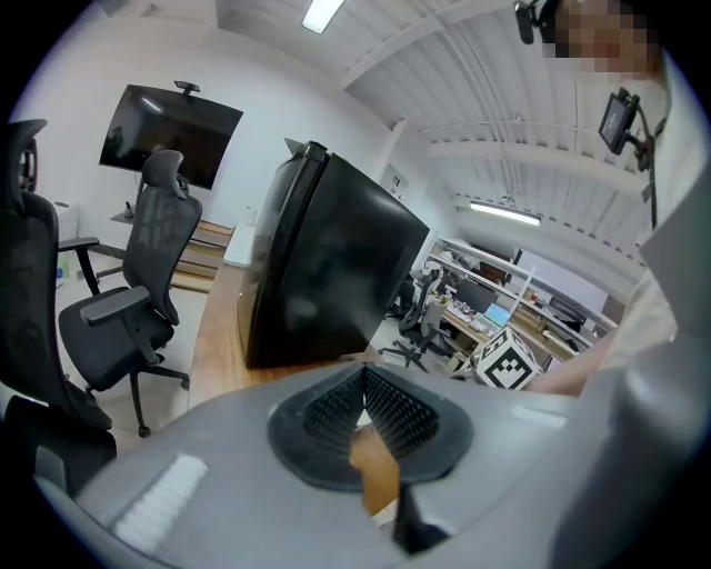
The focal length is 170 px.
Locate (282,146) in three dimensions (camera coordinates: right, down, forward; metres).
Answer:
(-0.753, -1.368, 1.333)

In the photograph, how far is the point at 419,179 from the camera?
7.336ft

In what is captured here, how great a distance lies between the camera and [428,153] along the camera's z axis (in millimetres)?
2095

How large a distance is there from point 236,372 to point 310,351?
18.6cm

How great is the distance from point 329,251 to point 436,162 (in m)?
3.15

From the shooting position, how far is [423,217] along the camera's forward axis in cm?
282.7

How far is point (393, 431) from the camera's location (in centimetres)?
7.7

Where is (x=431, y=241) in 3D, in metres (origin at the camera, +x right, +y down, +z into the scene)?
(1.527, -0.839, 3.272)

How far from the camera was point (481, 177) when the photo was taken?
2081 millimetres

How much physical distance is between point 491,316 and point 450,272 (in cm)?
163.1

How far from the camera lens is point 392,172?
1.95 metres

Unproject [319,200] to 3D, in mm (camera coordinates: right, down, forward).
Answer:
(-62, -132, 253)

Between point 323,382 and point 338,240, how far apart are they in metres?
0.26

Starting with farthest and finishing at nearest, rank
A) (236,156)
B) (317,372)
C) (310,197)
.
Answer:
(236,156) > (310,197) > (317,372)

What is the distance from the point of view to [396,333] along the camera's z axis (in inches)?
98.25

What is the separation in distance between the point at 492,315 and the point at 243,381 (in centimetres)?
260.2

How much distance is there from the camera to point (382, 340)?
7.137 ft

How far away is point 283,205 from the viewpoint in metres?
0.24

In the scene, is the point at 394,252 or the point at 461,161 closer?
the point at 394,252

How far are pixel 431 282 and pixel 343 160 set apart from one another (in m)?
1.57

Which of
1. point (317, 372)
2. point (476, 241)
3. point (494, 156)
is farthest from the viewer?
point (476, 241)

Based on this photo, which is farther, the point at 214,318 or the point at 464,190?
the point at 464,190

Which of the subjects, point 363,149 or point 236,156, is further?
point 363,149
